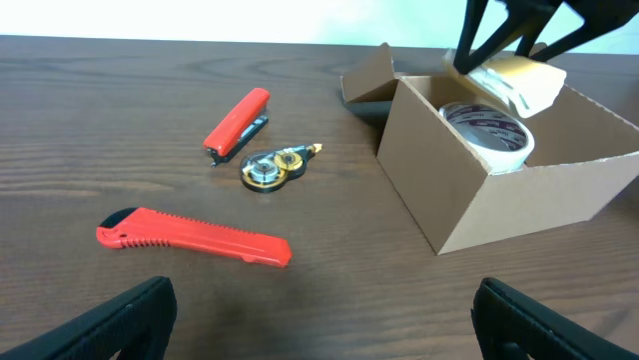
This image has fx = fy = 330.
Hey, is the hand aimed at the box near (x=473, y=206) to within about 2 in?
No
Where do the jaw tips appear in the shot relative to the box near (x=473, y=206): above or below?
The jaw tips appear below the box near (x=473, y=206) in the shot.
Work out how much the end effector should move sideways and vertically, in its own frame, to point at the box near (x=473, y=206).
Move the gripper 0.112 m to the right and 0.050 m down.
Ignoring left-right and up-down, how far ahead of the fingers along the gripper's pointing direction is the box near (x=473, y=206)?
Roughly 0.135 m ahead of the tips.
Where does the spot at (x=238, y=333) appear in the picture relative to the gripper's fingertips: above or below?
The spot at (x=238, y=333) appears below the gripper's fingertips in the picture.
